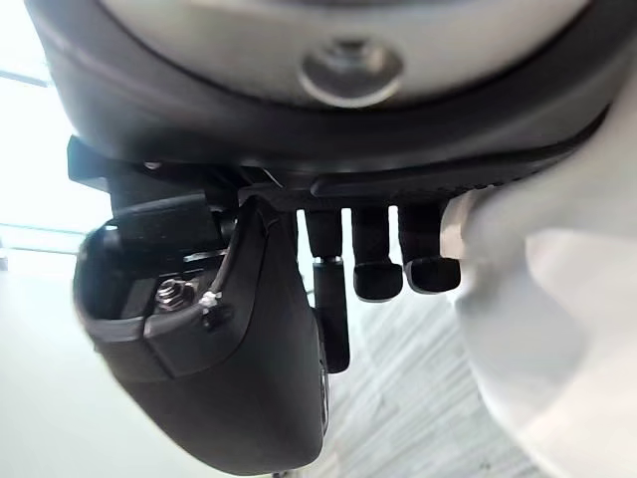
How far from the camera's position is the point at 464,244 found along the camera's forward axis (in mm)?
114

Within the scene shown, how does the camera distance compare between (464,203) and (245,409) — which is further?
(464,203)

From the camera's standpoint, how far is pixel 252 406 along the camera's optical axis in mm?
61

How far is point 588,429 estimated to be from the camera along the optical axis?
80 millimetres

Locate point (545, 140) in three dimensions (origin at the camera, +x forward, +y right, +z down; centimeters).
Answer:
(6.1, 4.5, -2.1)

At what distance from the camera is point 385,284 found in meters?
0.135

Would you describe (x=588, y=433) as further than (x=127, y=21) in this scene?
Yes

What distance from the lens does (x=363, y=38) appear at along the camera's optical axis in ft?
0.137

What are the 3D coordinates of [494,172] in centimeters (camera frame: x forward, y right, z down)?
(6.8, 3.8, -1.6)

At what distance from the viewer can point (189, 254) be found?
6.1 cm

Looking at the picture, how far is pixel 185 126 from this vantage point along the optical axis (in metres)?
0.049

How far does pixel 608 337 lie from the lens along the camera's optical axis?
7.3 cm

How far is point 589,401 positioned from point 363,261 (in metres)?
0.086

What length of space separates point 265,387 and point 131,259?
37 mm

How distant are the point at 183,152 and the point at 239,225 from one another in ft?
0.054

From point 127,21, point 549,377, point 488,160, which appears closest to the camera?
point 127,21

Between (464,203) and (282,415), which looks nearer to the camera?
(282,415)

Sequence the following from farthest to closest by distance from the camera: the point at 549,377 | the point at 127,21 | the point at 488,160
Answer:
the point at 549,377
the point at 488,160
the point at 127,21

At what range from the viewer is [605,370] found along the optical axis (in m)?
0.074

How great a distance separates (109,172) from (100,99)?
1.7 cm

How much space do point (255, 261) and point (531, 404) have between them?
0.100 m

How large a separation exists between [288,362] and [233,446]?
2.0 cm

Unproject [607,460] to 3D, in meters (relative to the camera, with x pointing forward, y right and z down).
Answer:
(0.074, 0.073, 0.056)
